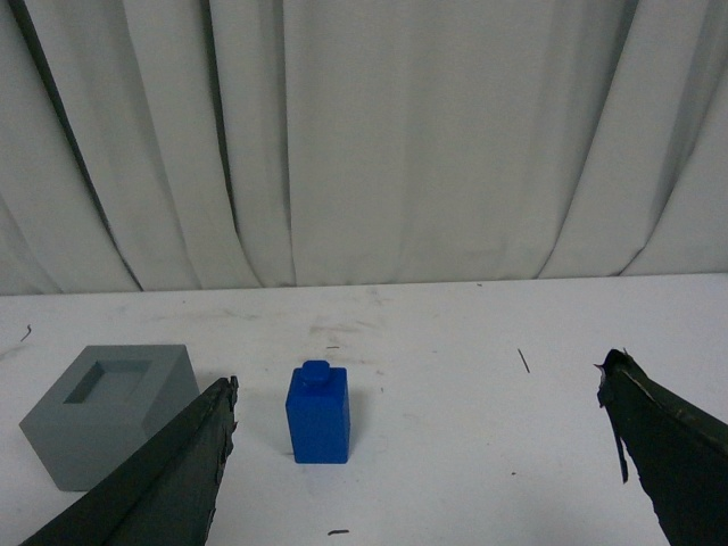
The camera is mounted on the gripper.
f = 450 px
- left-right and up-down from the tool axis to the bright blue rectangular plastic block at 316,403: 4.5 cm left; 18.9 cm down
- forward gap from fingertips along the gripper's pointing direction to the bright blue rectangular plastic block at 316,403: 17.8 cm
